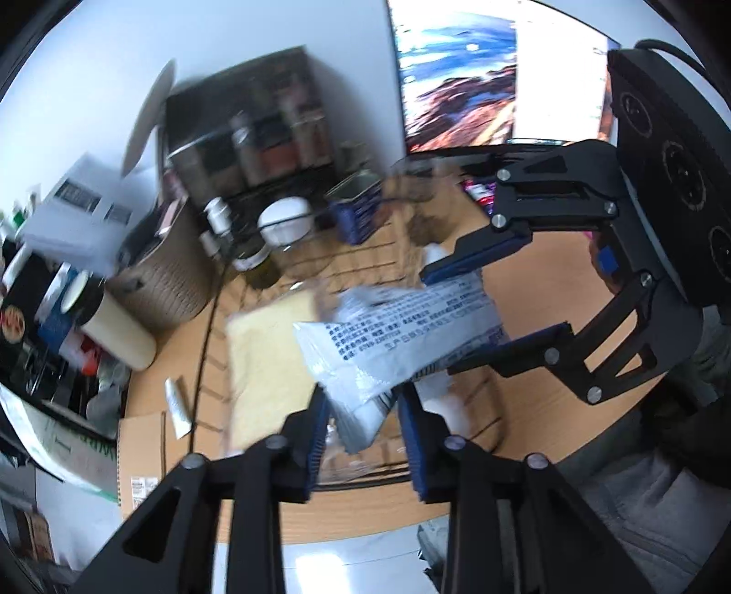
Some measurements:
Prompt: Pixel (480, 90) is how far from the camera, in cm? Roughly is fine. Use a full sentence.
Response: Pixel (480, 90) sits 30 cm from the camera.

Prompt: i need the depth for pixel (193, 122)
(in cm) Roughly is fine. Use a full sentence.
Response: The camera is separated from pixel (193, 122) by 29 cm.

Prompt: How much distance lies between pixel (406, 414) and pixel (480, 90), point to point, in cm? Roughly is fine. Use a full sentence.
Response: The Euclidean distance from pixel (406, 414) to pixel (480, 90) measures 46 cm.

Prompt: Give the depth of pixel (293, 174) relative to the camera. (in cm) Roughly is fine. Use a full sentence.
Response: In this image, the depth of pixel (293, 174) is roughly 38 cm.

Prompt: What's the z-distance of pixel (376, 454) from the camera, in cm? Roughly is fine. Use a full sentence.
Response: The depth of pixel (376, 454) is 24 cm.

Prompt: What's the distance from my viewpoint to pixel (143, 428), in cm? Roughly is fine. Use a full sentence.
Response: Looking through the camera, pixel (143, 428) is about 28 cm away.

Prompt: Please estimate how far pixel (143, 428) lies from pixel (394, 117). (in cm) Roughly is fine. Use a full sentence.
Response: The segment joining pixel (143, 428) and pixel (394, 117) has a length of 69 cm.

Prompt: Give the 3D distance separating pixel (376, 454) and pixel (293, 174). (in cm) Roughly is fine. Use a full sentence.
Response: The distance separating pixel (376, 454) and pixel (293, 174) is roughly 39 cm.

